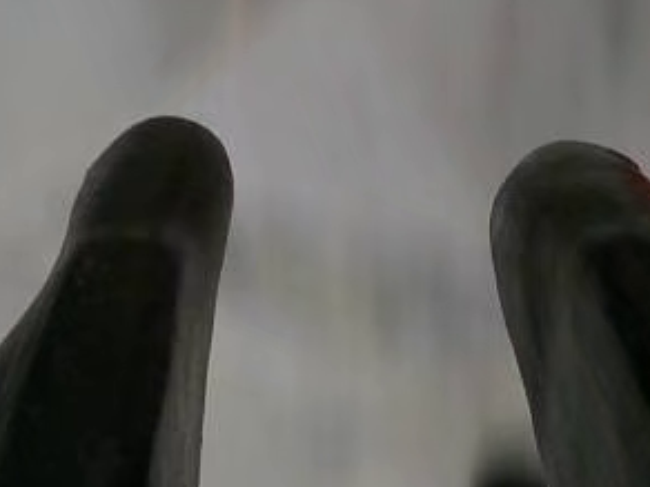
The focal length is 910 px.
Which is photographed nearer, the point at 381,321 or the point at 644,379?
the point at 644,379

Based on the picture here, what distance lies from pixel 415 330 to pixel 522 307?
0.585 meters

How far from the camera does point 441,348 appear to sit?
0.676 m

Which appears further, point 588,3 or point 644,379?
point 588,3

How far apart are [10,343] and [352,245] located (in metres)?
0.630

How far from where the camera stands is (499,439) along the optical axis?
0.661m

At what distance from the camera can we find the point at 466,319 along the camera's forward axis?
2.221 feet

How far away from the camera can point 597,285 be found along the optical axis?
2.95 inches

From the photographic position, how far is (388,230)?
27.41 inches

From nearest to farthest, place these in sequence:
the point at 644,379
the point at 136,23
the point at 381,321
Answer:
the point at 644,379 → the point at 381,321 → the point at 136,23

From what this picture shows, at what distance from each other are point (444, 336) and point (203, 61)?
0.988 feet

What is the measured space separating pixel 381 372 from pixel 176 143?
0.590m

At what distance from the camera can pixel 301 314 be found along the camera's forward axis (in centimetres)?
69.4

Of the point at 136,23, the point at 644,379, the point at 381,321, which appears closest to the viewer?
the point at 644,379

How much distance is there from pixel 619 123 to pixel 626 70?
5.0cm

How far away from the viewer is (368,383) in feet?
2.227

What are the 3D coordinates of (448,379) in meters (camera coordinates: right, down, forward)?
(0.089, 0.095, 0.672)

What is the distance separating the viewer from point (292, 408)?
683mm

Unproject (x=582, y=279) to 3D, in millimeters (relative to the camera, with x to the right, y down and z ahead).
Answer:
(22, 3, 78)

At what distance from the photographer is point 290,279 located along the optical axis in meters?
0.699

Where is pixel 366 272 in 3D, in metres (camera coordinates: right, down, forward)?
(0.031, 0.020, 0.692)

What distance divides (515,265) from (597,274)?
25 millimetres
